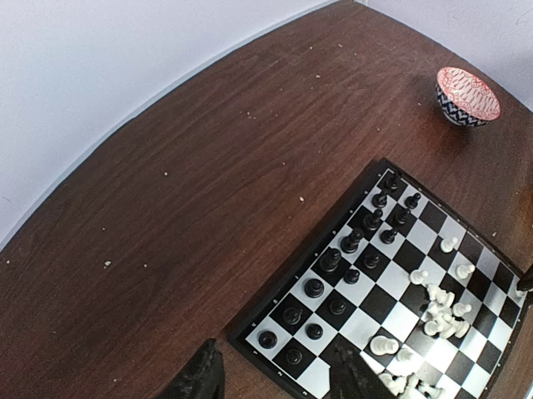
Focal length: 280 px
how far forward must the claw go to be level with the board at (386, 305)
13.3 cm
For the next grasp on the board at (386, 305), shift left or shift right?
right
